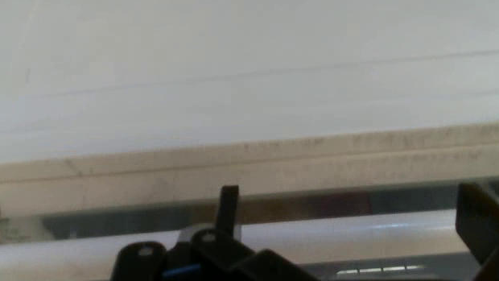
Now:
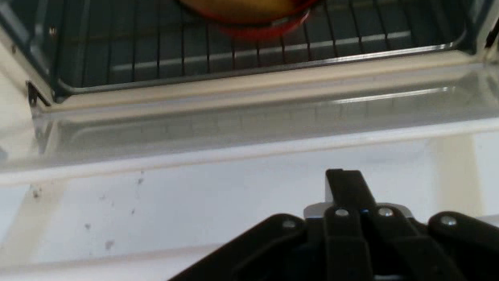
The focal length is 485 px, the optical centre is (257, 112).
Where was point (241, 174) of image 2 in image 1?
out of view
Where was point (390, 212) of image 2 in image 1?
on the gripper
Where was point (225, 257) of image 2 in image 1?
on the gripper
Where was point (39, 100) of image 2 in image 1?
out of view
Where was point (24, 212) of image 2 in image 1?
out of view
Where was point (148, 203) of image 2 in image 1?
out of view
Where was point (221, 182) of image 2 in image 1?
out of view
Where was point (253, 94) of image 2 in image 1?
out of view
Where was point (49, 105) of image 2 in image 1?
out of view
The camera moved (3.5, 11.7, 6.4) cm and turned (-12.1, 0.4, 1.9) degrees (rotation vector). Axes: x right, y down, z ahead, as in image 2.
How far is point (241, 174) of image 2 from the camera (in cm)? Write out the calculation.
In image 1: out of view, so can't triangulate
Depth by eye ≈ 42.5 cm
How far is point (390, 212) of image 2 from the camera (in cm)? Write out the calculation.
In image 1: it moves with the camera, so can't triangulate
Depth by eye ≈ 13.8 cm
